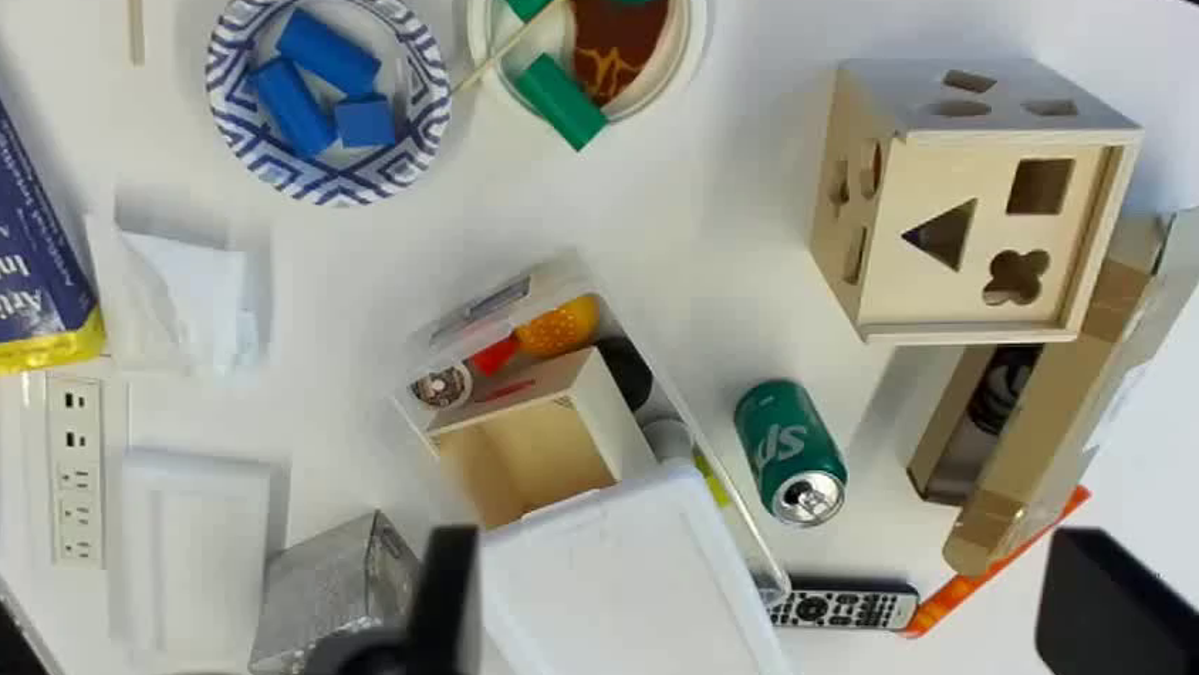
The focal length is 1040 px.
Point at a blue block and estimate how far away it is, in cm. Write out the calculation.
Position in the image: (310, 44)
Edge pixels: (284, 27), (374, 83)
Apparent size = √((374 − 284)² + (83 − 27)²) = 106 px
Real size ≈ 6.4 cm
Distance from the camera = focal length × real size ÷ apparent size = 1040 × 6.4 ÷ 106 = 62.8 cm
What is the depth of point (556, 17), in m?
0.67
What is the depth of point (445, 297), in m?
0.79
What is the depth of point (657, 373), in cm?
78.0
